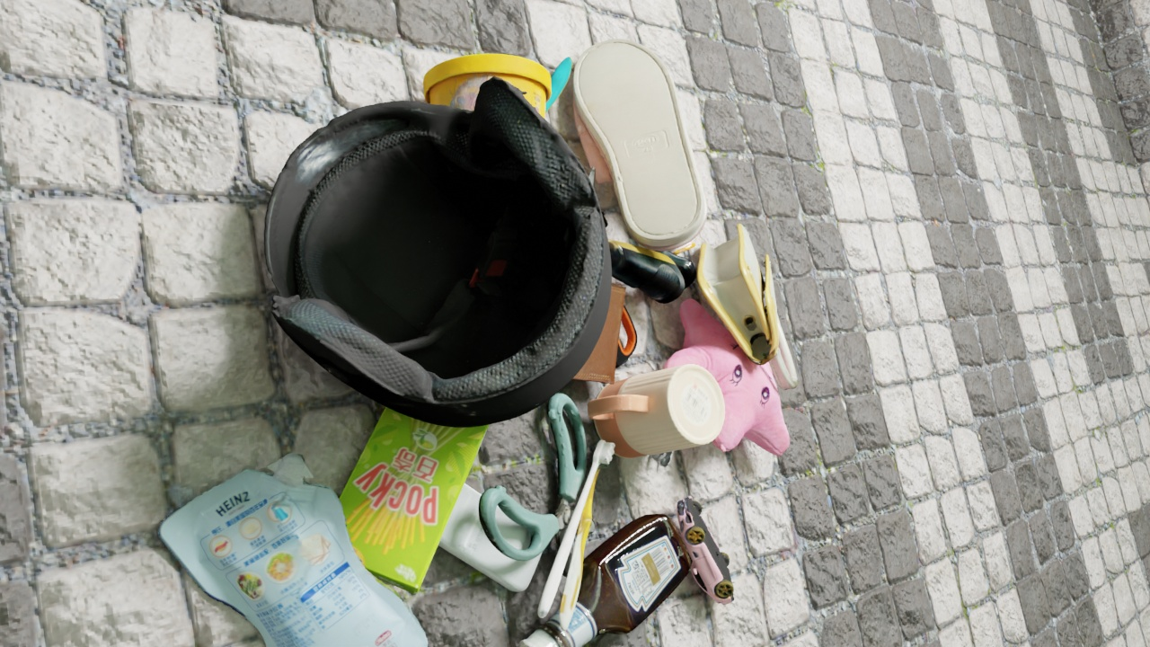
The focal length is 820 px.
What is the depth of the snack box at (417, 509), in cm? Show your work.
Opposite edges: (484, 425), (412, 592)
True size parallel to the image plane ≈ 14.7 cm
Size in pixels = √((484 − 412)² + (592 − 425)²) = 182 px
Depth = focal length × true size ÷ size in pixels = 820 × 14.7 ÷ 182 = 66.2 cm
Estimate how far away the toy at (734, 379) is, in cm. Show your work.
Opposite edges: (681, 303), (780, 455)
True size parallel to the image plane ≈ 20.0 cm
Size in pixels = √((780 − 681)² + (455 − 303)²) = 181 px
Depth = focal length × true size ÷ size in pixels = 820 × 20.0 ÷ 181 = 90.6 cm
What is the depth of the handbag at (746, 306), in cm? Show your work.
Opposite edges: (743, 225), (783, 388)
True size parallel to the image plane ≈ 19.0 cm
Size in pixels = √((783 − 743)² + (388 − 225)²) = 168 px
Depth = focal length × true size ÷ size in pixels = 820 × 19.0 ÷ 168 = 92.7 cm
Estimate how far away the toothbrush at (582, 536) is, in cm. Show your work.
Opposite edges: (596, 466), (564, 627)
True size parallel to the image plane ≈ 15.1 cm
Size in pixels = √((596 − 564)² + (627 − 466)²) = 164 px
Depth = focal length × true size ÷ size in pixels = 820 × 15.1 ÷ 164 = 75.5 cm
